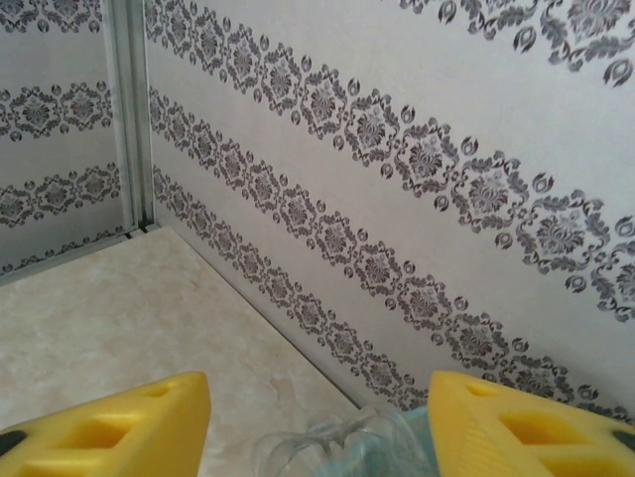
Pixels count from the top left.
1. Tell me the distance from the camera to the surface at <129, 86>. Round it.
Approx. 57 cm.
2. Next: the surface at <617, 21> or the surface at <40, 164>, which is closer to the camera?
The surface at <617, 21>.
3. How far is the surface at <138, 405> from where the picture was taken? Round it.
Approx. 7 cm.
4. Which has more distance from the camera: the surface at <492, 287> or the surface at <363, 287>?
The surface at <363, 287>.
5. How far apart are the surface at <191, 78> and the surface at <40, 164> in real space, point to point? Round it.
Approx. 26 cm.
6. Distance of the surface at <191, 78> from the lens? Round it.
Approx. 50 cm.
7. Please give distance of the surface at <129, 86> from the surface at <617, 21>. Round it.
Approx. 58 cm.
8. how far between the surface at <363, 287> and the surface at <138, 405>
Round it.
Approx. 38 cm.
